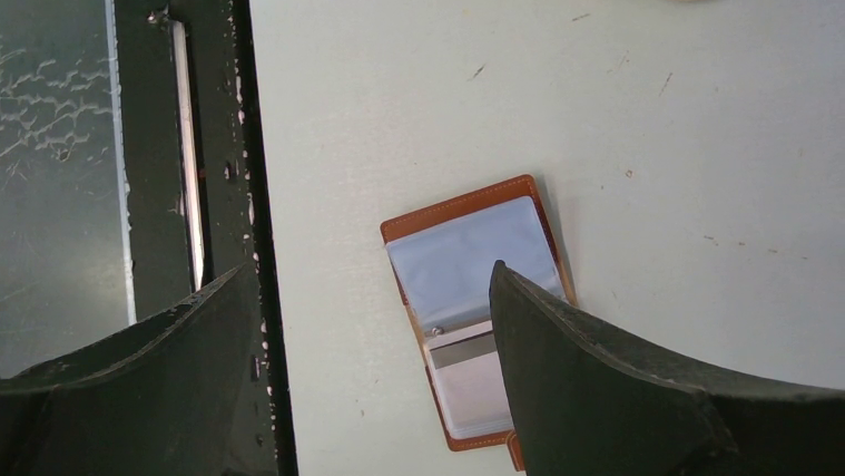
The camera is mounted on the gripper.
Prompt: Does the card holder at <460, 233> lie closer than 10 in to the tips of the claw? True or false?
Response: true

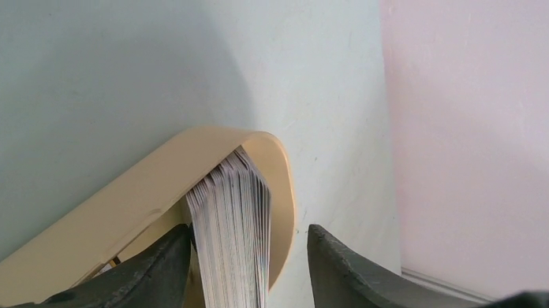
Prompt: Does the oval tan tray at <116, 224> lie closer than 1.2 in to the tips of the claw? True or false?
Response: false

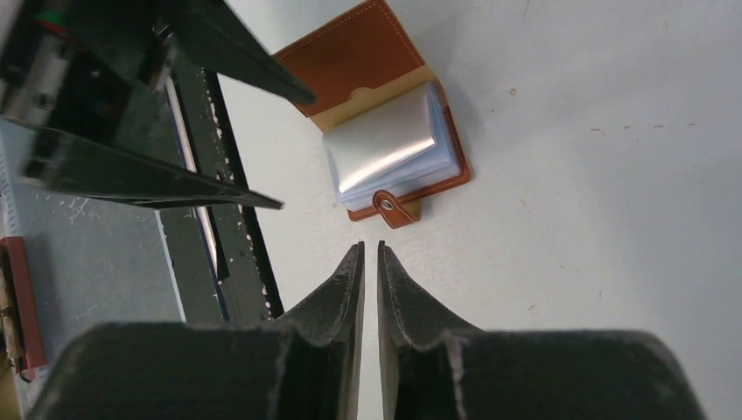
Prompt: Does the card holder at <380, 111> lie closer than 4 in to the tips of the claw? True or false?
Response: false

